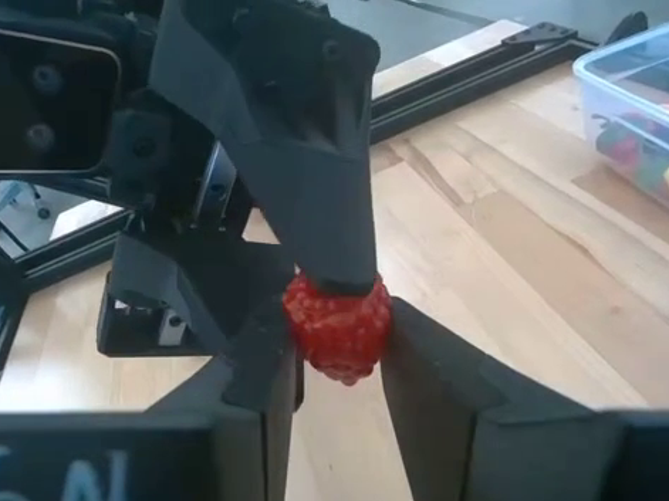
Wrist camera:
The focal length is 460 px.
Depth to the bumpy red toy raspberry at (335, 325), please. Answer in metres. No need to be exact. Its depth is about 0.09 m.
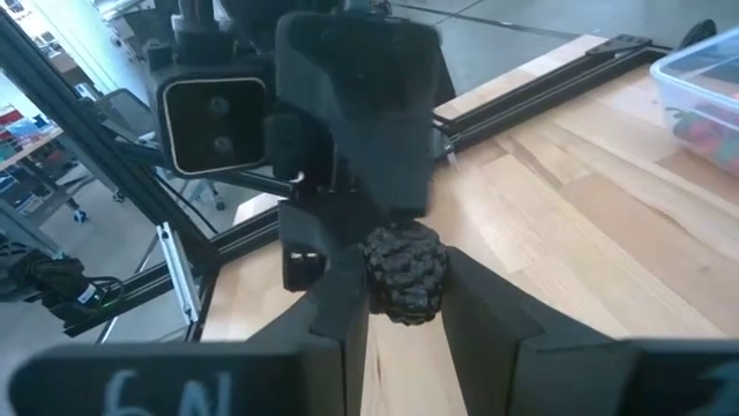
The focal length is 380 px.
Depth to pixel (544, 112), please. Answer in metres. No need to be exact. Its depth is about 0.53 m.
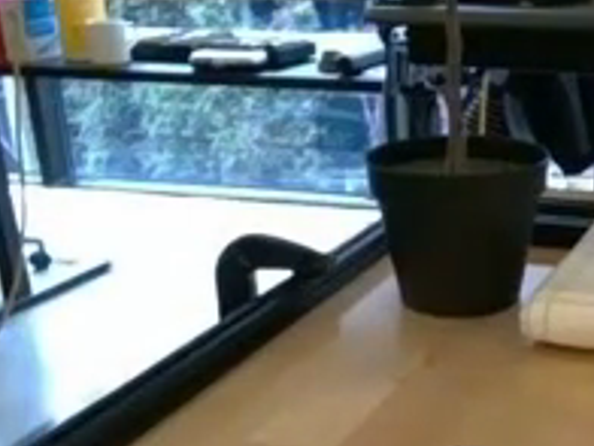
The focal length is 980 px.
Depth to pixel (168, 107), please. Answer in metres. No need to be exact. Its depth is about 3.60 m.
